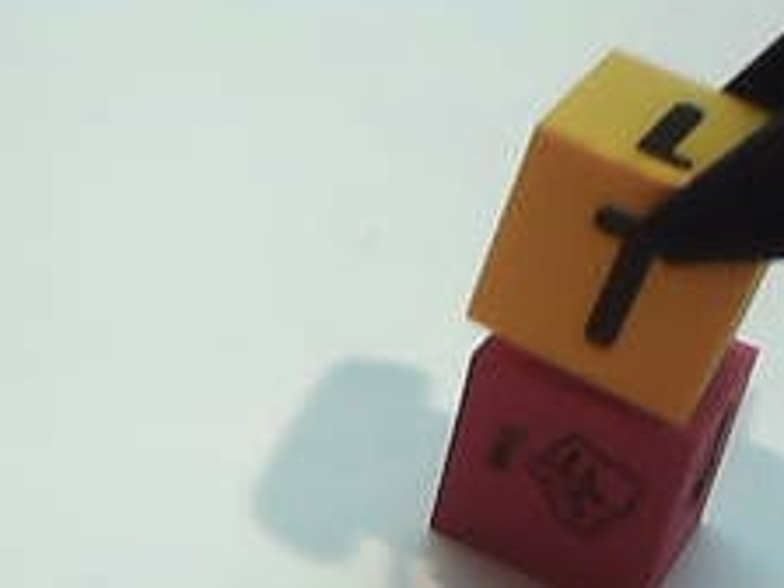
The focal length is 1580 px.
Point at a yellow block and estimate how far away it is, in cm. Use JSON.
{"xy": [631, 323], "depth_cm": 32.5}
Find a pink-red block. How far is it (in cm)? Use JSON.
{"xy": [568, 481], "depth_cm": 34.7}
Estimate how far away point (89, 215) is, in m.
0.488
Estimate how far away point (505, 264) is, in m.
0.336
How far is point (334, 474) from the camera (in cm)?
39.0
